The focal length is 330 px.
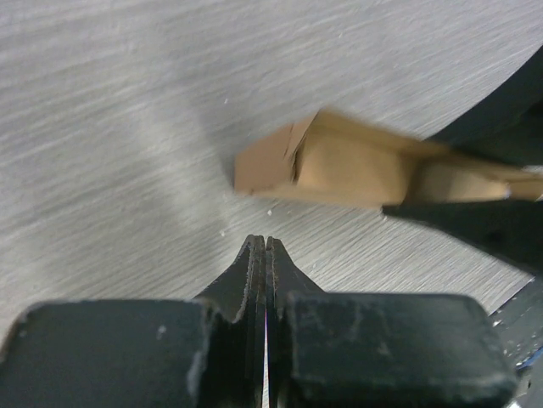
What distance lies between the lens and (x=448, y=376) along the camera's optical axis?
30 mm

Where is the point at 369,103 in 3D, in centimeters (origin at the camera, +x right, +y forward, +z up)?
(7.5, 25.6, 7.9)

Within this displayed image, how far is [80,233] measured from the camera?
184mm

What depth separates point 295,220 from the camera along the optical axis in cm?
23.1

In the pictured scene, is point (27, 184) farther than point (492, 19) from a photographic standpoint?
No

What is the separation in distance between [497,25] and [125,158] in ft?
1.15

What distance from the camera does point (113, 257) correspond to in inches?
7.47

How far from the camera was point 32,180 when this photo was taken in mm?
177

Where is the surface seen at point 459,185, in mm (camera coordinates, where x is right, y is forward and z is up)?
(97, 172, 10)

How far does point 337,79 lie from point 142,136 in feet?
0.47

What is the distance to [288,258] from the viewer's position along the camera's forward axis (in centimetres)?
11.5

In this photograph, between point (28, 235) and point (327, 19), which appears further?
point (327, 19)

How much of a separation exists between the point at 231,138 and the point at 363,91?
0.11m

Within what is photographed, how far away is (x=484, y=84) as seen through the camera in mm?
301

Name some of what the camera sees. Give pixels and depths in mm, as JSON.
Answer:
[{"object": "box", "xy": [331, 166], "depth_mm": 140}]

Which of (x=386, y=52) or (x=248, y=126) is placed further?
(x=386, y=52)

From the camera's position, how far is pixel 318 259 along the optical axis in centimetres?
23.6

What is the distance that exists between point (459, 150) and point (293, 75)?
0.13 m
